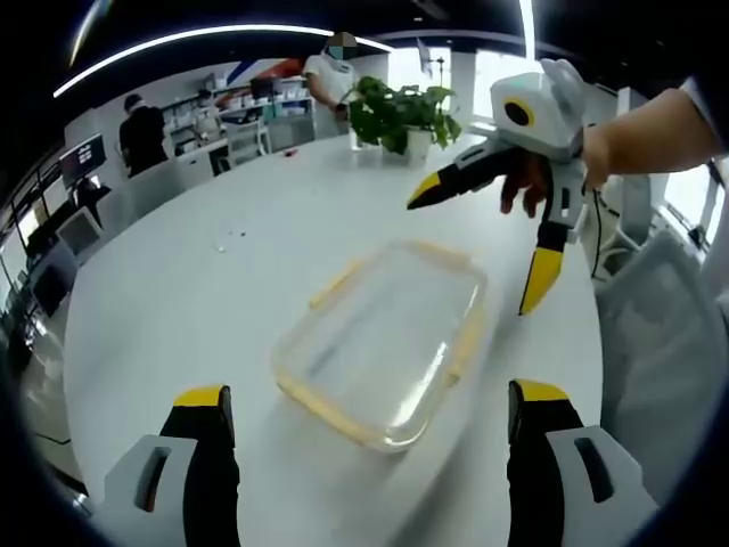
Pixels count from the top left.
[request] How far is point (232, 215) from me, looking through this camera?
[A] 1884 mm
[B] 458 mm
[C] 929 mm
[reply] [B]
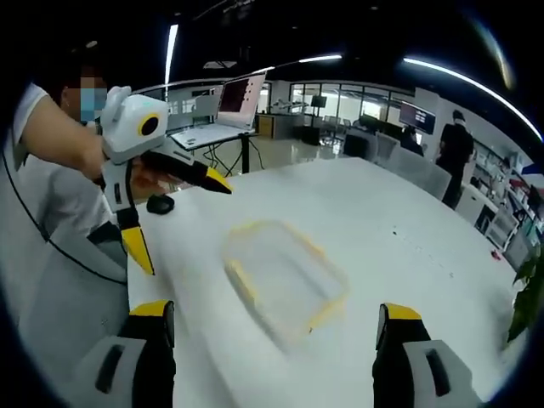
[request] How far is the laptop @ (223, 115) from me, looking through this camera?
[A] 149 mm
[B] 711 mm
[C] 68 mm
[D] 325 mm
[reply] [B]
